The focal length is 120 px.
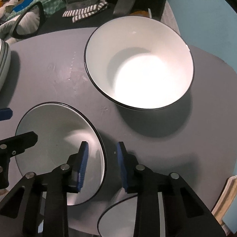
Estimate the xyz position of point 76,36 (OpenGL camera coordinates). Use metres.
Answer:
(-0.067, 0.144, -0.156)

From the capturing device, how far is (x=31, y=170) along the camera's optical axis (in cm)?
10.3

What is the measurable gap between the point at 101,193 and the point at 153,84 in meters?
0.164

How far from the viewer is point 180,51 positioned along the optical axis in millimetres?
99

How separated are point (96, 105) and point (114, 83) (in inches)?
1.48

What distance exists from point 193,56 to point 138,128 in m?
0.158

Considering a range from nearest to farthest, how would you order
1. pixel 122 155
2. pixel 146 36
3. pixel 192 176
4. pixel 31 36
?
pixel 122 155
pixel 146 36
pixel 192 176
pixel 31 36

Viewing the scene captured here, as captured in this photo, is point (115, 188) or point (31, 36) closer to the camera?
point (115, 188)

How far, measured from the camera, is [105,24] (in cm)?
9.4

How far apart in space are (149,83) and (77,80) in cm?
9.9

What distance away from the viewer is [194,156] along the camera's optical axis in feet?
0.465

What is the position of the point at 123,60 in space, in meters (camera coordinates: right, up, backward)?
(0.009, 0.077, -0.143)

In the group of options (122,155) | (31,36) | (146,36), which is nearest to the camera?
(122,155)

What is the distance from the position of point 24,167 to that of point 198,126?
23.8 centimetres

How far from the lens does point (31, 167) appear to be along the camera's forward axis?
0.105m

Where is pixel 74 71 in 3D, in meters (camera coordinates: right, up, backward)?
(-0.062, 0.069, -0.152)

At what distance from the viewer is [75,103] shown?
150mm

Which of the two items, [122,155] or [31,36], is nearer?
[122,155]

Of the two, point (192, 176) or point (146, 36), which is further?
point (192, 176)

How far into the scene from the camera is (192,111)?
0.145 metres

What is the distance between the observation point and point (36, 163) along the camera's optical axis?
11.5cm

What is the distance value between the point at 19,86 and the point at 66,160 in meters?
0.164

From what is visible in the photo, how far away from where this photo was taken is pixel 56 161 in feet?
0.460
